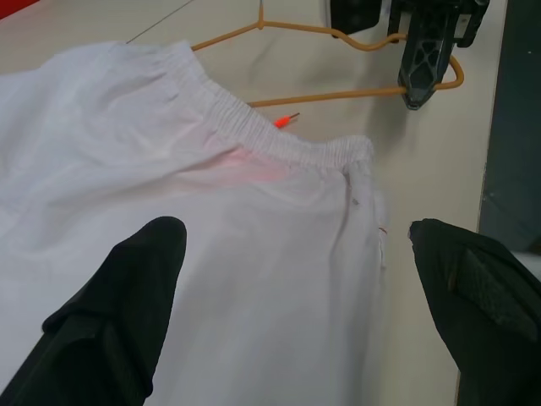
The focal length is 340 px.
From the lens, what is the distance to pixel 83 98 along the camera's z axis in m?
0.268

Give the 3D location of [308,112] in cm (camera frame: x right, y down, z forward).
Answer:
(3.4, -7.9, 28.4)

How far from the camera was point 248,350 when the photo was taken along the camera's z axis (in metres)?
0.159

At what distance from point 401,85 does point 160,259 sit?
0.189 meters

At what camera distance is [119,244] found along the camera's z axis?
78 mm

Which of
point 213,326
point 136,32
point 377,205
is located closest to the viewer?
point 213,326

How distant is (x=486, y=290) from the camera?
6.5 centimetres

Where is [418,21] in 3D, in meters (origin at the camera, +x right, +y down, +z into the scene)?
(0.095, -0.117, 0.210)

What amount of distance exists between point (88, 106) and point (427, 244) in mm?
270

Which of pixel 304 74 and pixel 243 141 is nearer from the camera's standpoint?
pixel 243 141

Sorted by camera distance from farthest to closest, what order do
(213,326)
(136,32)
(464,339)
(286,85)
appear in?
(136,32)
(286,85)
(213,326)
(464,339)

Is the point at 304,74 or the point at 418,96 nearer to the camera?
the point at 418,96

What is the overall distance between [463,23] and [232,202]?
19.0 cm

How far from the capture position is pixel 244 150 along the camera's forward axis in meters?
0.238

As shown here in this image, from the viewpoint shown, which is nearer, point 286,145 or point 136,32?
point 286,145

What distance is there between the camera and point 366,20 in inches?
9.52

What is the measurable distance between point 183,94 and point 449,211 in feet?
0.696

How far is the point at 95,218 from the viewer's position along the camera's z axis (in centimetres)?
20.7

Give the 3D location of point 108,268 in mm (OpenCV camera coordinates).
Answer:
(-33, 13, 68)

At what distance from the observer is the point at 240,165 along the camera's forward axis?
0.231 meters

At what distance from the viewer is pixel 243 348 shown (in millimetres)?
159

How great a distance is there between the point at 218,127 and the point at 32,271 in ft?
0.484
